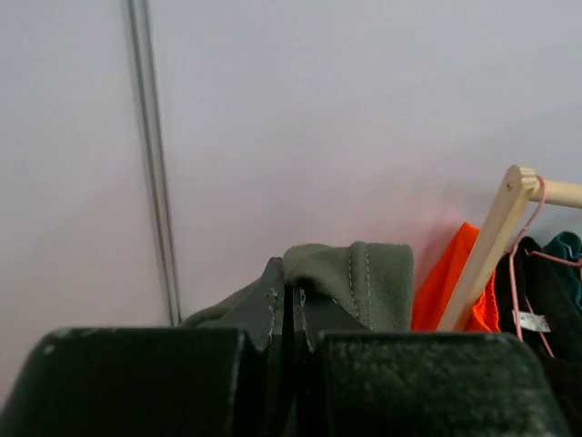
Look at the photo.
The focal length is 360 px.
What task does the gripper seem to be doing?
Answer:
Handling a piece of clothing
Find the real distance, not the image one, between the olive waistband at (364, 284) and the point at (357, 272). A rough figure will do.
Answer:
roughly 4 mm
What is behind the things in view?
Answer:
A plain, pale wall or panel
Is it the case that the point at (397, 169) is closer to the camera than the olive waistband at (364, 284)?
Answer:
no
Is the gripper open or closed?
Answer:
Closed, or nearly so
